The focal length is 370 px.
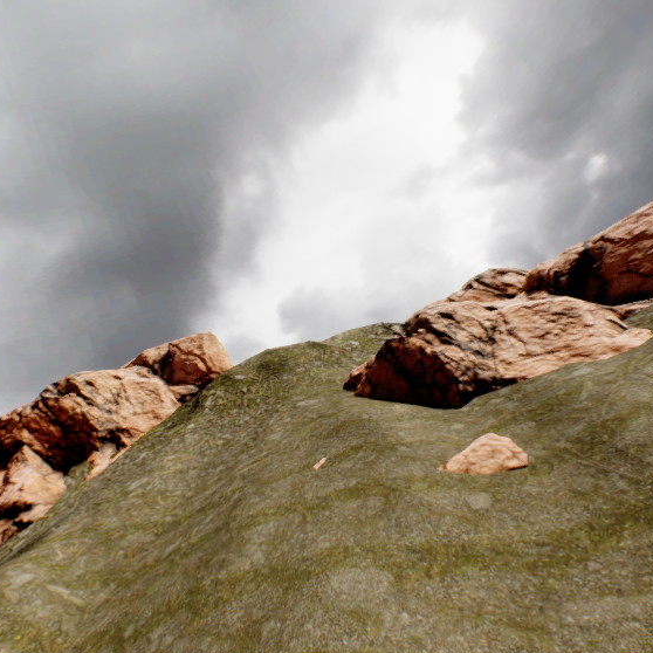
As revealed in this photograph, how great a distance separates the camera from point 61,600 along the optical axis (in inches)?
599

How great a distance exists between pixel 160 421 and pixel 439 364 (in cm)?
3260

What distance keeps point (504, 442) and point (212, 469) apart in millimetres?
18953

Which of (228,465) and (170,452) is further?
(170,452)

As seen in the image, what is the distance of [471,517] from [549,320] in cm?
1464

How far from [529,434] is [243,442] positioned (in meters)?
19.8

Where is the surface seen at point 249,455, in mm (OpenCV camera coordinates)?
(-4897, 8261, 23852)

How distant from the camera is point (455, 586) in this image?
29.6 ft

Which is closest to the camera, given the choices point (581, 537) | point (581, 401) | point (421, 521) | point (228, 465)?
point (581, 537)

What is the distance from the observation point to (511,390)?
18.5 m

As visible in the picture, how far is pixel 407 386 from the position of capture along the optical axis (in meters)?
23.6

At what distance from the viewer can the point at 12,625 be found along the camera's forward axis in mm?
13743

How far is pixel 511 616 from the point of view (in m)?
8.04

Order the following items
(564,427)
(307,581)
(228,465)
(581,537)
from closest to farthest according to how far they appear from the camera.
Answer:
(581,537), (307,581), (564,427), (228,465)

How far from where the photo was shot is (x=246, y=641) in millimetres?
9293

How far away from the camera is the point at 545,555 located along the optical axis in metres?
9.16

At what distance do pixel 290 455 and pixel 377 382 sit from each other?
333 inches

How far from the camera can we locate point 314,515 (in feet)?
44.0

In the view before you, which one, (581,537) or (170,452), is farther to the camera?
(170,452)

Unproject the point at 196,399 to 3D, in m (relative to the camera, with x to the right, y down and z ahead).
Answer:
(-14.74, 8.33, 42.08)

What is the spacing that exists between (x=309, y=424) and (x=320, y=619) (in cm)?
1542

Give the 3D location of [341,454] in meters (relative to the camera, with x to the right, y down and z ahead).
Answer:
(0.66, 6.03, 17.63)

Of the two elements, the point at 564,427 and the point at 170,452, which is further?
the point at 170,452
